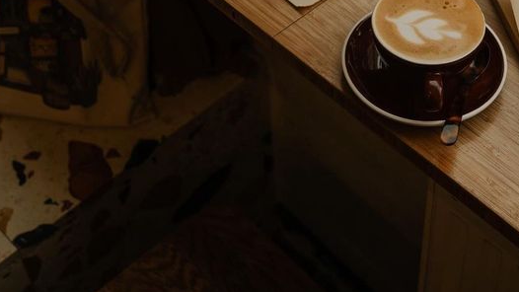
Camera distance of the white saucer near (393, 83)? About 4.3 feet
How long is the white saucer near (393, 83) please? About 0.5 feet
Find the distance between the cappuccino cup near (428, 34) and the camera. About 4.2 feet
